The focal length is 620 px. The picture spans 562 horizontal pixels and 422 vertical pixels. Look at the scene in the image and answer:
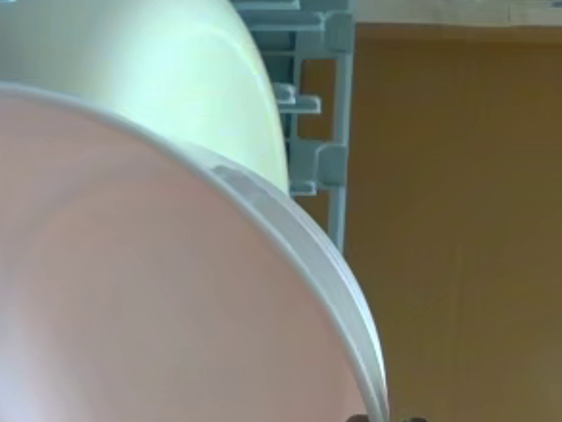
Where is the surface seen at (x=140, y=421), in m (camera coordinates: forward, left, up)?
(0.152, 0.032, -0.049)

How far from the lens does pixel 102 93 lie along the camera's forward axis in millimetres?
191

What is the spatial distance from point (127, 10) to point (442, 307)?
526 mm

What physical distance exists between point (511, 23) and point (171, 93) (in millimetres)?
479

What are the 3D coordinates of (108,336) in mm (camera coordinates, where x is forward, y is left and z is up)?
(149, 38, -29)

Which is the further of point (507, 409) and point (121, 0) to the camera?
point (507, 409)

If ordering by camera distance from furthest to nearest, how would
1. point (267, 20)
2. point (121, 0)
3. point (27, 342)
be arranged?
point (267, 20) > point (121, 0) > point (27, 342)

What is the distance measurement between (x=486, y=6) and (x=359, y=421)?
0.516 metres

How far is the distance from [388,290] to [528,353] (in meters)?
0.163

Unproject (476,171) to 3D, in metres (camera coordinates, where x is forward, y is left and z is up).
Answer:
(0.644, -0.210, 0.042)

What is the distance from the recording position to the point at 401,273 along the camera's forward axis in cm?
66.7

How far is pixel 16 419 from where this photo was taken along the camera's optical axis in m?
0.149

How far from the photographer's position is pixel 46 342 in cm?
14.9

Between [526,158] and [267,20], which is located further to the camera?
[526,158]

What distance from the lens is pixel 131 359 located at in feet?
0.490

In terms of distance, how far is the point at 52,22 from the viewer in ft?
0.621

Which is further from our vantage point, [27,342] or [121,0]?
[121,0]

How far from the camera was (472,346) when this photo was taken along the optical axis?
0.640 meters

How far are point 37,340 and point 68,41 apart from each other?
8.8cm

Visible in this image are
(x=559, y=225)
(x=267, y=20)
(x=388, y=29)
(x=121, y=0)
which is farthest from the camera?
(x=388, y=29)

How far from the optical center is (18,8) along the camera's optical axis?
0.189 m

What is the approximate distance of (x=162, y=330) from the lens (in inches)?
5.72
